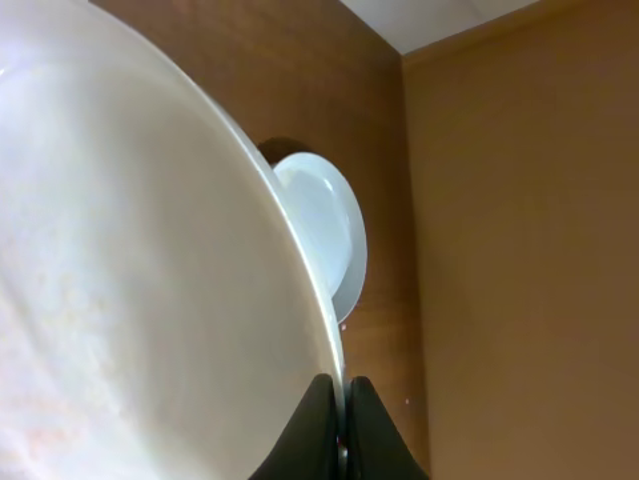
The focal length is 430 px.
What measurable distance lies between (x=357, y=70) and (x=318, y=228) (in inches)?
10.45

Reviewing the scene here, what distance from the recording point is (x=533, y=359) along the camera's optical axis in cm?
58.3

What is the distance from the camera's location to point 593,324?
0.542 metres

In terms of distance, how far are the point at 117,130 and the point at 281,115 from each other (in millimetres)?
365

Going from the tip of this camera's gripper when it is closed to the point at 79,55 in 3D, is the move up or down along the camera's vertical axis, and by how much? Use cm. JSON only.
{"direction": "up", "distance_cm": 8.2}

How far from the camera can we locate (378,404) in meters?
0.077

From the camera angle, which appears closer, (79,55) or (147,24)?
(79,55)

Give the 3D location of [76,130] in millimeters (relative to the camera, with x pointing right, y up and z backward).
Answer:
(-67, 31, -122)

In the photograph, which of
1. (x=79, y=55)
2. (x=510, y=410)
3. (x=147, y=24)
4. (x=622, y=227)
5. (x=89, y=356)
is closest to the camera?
(x=79, y=55)

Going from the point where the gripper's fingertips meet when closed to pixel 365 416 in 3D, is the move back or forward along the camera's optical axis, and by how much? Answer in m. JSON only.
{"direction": "back", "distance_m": 0.023}

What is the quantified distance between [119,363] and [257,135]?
0.333m

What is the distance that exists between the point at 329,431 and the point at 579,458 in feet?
2.075

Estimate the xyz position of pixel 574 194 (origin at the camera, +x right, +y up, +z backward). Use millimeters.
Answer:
(344, 62, -564)

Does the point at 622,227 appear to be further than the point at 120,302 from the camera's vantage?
Yes

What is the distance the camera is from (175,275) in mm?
126

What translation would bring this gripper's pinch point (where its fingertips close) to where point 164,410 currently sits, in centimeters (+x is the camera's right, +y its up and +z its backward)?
(-5.1, -1.6, -3.6)

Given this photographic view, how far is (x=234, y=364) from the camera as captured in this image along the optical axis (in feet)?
0.406

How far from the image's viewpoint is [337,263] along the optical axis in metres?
0.512

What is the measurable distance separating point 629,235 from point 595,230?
0.037m

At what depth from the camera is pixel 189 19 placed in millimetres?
385

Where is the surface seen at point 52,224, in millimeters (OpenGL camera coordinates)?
(-79, 5, -131)

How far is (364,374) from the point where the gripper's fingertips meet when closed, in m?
0.460

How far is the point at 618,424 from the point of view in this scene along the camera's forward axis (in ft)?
1.705

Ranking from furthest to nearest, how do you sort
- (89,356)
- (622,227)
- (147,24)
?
1. (622,227)
2. (147,24)
3. (89,356)

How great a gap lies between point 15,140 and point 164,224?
5.0 centimetres

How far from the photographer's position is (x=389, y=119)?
0.675 metres

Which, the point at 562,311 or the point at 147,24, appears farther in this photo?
the point at 562,311
